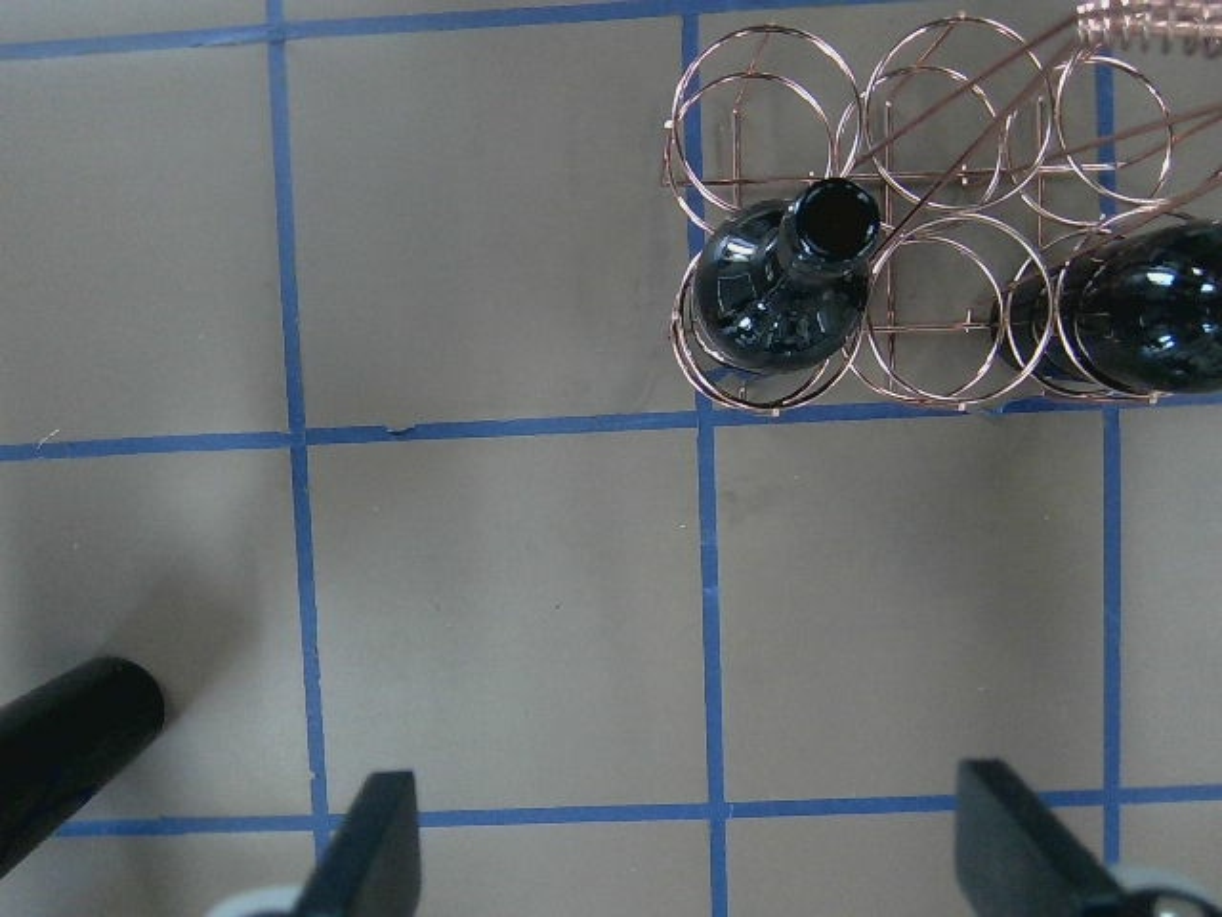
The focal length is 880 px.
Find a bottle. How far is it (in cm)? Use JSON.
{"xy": [783, 268], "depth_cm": 29.7}
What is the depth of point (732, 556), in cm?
52.7
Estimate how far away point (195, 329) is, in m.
0.527
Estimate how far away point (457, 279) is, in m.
0.521
